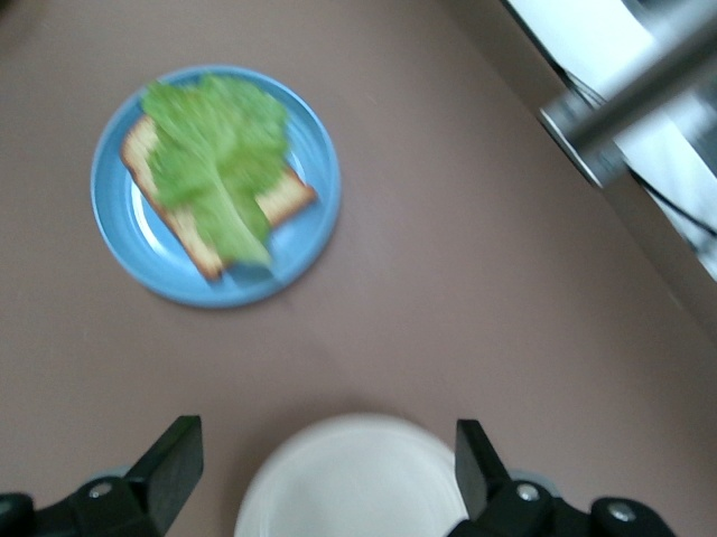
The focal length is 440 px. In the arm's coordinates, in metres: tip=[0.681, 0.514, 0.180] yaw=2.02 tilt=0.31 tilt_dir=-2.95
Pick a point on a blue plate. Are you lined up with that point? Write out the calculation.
Blue plate: at (138, 237)
Going straight down, the gripper lands at: (327, 387)
Gap right in the picture ≈ -0.147 m
Gap up in the picture ≈ 0.116 m
Picture right, in the arm's axes = (cos(yaw), sin(yaw)) = (cos(2.02), sin(2.02)) = (-0.434, 0.901)
Picture up, in the arm's axes = (-sin(yaw), cos(yaw)) = (-0.901, -0.434)
Move = gap right × picture right + gap up × picture up = -0.147 × (-0.434, 0.901) + 0.116 × (-0.901, -0.434) = (-0.041, -0.183) m
New position = tip + move = (0.681, 0.514) + (-0.041, -0.183) = (0.640, 0.331) m
Length of the move = √((-0.041)² + (-0.183)²) = 0.188 m
Lined up (within 0.02 m)? 0.188 ≥ 0.02, so no
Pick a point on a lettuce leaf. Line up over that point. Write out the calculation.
Lettuce leaf: at (217, 156)
Going straight down, the gripper lands at: (327, 387)
Gap right in the picture ≈ -0.081 m
Gap up in the picture ≈ 0.170 m
Picture right, in the arm's axes = (cos(yaw), sin(yaw)) = (cos(2.02), sin(2.02)) = (-0.434, 0.901)
Picture up, in the arm's axes = (-sin(yaw), cos(yaw)) = (-0.901, -0.434)
Move = gap right × picture right + gap up × picture up = -0.081 × (-0.434, 0.901) + 0.170 × (-0.901, -0.434) = (-0.118, -0.147) m
New position = tip + move = (0.681, 0.514) + (-0.118, -0.147) = (0.563, 0.367) m
Length of the move = √((-0.118)² + (-0.147)²) = 0.189 m
Lined up before moving (within 0.02 m)? 0.189 ≥ 0.02, so no
